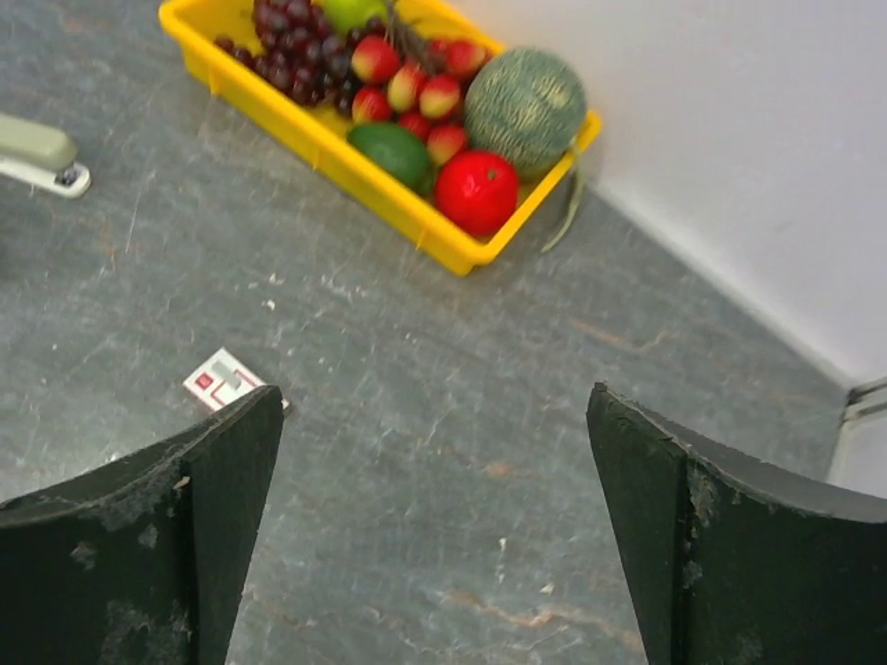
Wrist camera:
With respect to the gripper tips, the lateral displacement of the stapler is 29.6 centimetres to the left.
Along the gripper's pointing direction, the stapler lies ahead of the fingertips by 28.2 centimetres.
